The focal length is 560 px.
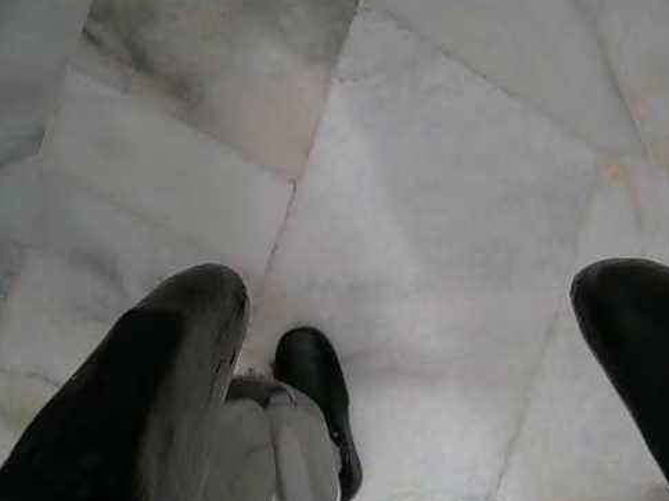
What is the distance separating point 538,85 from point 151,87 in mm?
410

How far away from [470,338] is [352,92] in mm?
294

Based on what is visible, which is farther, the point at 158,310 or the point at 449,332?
the point at 449,332

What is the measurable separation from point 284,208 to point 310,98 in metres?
0.118

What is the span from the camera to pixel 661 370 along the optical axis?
7.7cm

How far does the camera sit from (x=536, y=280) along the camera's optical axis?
0.606 metres

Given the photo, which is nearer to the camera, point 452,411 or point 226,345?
point 226,345

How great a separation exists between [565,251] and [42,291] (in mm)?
568

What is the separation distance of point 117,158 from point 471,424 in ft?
1.575

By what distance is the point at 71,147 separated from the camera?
585 millimetres

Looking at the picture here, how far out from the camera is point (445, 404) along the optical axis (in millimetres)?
612

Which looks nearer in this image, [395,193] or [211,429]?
[211,429]

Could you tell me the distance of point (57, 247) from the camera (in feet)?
1.938

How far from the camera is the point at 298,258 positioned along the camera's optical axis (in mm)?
597

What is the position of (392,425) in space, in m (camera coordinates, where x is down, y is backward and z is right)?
(0.193, -0.613, 0.064)

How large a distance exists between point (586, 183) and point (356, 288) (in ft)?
0.899

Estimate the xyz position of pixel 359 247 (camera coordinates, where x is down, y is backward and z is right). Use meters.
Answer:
(-0.003, -0.597, 0.027)

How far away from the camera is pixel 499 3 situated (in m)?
0.583

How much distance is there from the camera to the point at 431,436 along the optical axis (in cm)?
61.5

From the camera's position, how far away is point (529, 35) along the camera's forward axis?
0.586 meters

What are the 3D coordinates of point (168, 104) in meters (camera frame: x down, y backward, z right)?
(-0.154, -0.584, -0.175)
